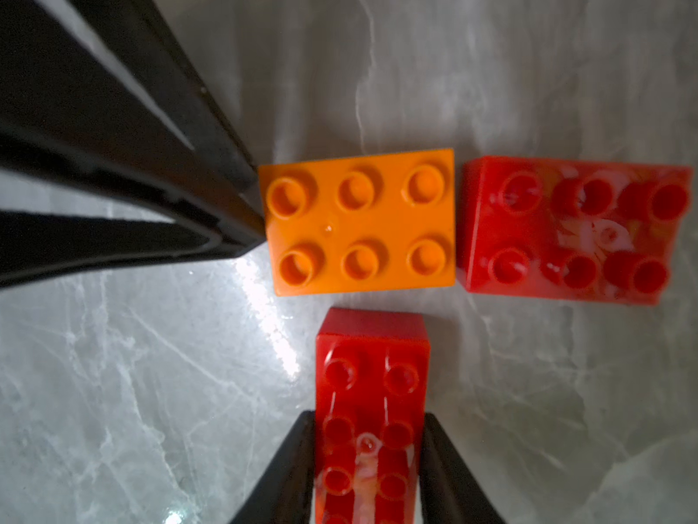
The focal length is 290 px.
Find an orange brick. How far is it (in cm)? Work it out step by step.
Location: (360, 217)
Endpoints: (266, 231), (453, 217)
Apparent span = sqrt((453 - 266)^2 + (231 - 217)^2) = 188 px
Actual span: about 4.7 cm
Distance = focal length * actual span / apparent span = 290 * 4.7 / 188 = 7.2 cm
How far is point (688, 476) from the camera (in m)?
0.106
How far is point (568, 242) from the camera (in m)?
0.071
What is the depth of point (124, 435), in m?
0.116
